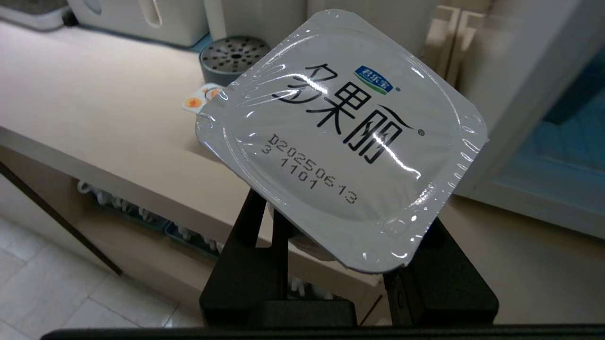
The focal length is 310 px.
For pixel [512, 206] versus pixel [162, 142], closer to the camera is pixel [512, 206].
Pixel [181, 126] has a depth from the camera of 46.0 cm.
The depth of pixel [70, 301] is 113.8 cm.
The photo places pixel [196, 285] at a depth of 79.5 cm.
For pixel [579, 125] versus pixel [574, 17], closer to the camera is pixel [574, 17].
